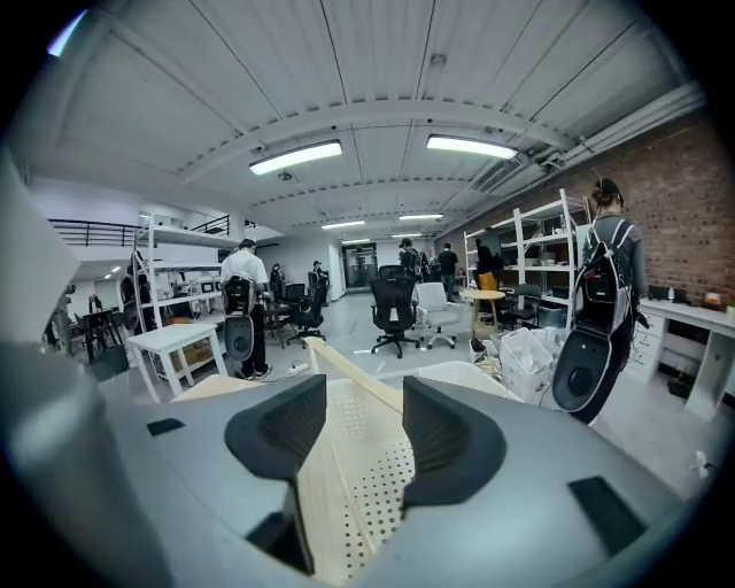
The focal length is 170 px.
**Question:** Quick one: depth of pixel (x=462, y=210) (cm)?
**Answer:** 461.1 cm

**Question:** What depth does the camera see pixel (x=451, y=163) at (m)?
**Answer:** 2.500 m

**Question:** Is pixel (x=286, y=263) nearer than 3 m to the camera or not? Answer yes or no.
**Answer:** no

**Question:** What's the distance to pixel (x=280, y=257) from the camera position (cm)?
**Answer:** 533.3 cm

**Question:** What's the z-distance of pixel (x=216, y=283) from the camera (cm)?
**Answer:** 220.9 cm

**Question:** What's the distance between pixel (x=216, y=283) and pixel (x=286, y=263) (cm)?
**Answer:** 322.3 cm

